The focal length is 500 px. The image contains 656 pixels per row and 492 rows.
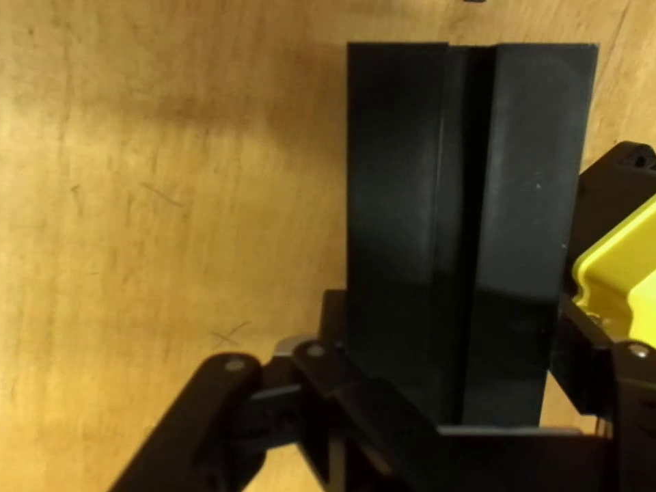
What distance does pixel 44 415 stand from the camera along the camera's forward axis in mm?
218

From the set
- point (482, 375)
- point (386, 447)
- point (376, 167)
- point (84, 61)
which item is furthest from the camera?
point (84, 61)

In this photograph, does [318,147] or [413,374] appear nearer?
[413,374]

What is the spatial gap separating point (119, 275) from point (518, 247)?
153 mm

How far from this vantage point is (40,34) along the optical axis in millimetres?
174

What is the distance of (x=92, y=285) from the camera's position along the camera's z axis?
8.01 inches

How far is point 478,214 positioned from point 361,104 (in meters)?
0.042

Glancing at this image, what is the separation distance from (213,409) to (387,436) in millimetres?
35

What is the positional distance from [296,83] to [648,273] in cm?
13.7

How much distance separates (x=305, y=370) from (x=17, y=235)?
140mm

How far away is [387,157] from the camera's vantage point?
0.123 meters

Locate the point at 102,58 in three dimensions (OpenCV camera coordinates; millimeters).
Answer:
(-78, -65, 179)

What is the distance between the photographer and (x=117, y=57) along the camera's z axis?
0.588ft

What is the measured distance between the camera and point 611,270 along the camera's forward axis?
161 mm

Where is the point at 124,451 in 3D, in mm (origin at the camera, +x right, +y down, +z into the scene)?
(-91, 93, 230)

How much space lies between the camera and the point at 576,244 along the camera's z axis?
0.586 ft

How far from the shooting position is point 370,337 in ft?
0.463

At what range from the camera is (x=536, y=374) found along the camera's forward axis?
14.4 cm

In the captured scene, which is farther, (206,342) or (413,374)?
(206,342)

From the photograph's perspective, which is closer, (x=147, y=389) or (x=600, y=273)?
(x=600, y=273)

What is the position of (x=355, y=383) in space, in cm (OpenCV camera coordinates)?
(0.6, 2.8, 10.0)

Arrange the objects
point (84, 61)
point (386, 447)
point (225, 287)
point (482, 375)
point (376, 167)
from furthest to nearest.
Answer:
point (225, 287), point (84, 61), point (482, 375), point (376, 167), point (386, 447)

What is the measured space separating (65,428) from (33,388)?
2.3 cm
